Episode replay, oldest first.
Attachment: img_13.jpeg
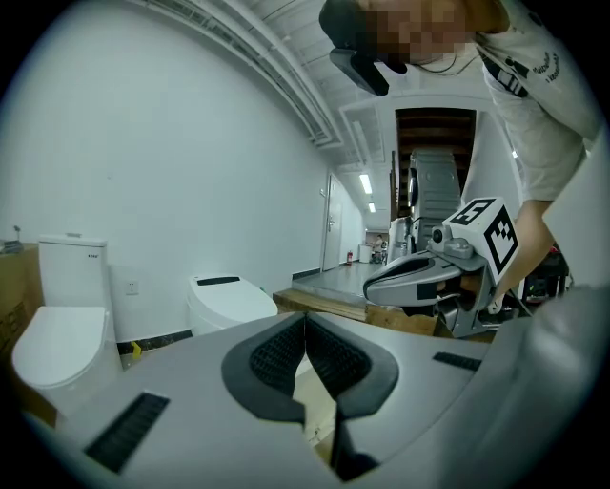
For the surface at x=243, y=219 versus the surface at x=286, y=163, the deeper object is the surface at x=286, y=163.
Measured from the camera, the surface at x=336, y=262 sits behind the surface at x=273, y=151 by 2.1 metres.
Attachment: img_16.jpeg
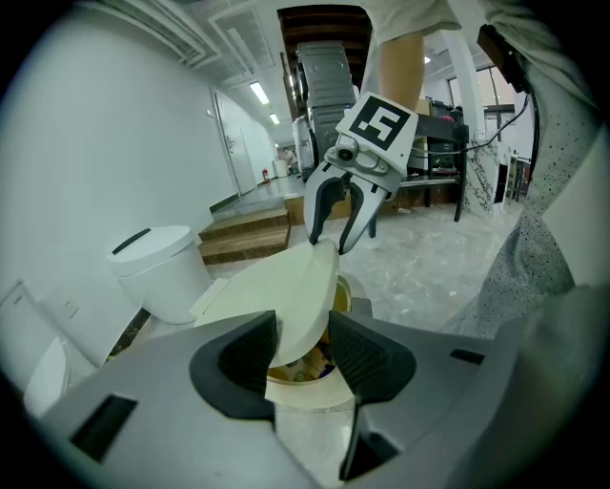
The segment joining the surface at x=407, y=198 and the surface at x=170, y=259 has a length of 2.0 metres.
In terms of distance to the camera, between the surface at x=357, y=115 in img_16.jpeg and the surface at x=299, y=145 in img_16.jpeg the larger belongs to the surface at x=299, y=145 in img_16.jpeg.
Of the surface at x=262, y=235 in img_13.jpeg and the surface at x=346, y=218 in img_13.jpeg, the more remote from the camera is the surface at x=346, y=218 in img_13.jpeg.
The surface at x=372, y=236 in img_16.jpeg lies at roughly 1.1 metres from the camera.
